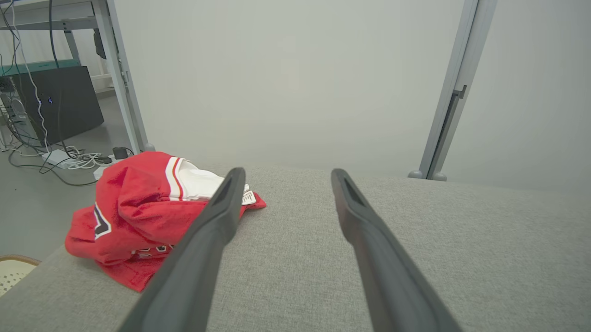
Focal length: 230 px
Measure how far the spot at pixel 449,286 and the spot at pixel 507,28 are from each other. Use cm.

62.4

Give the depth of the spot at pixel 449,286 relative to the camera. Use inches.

8.6

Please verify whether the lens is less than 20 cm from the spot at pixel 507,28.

No

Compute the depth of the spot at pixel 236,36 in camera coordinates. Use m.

0.631

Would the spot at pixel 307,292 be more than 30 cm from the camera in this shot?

No

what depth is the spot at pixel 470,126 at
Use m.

0.614

